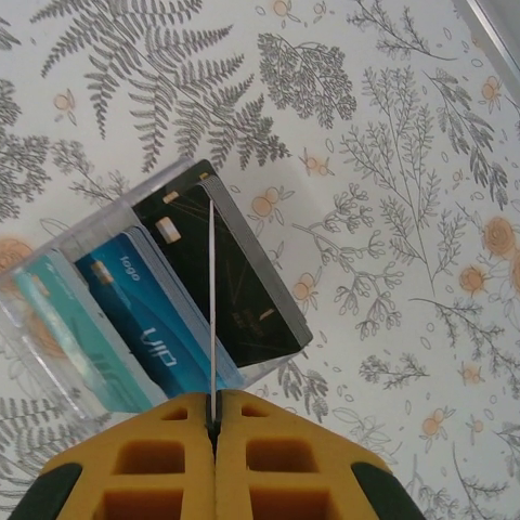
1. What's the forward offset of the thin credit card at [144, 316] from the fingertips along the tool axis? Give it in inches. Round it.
Approximately 4 inches
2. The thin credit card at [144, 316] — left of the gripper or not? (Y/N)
Y
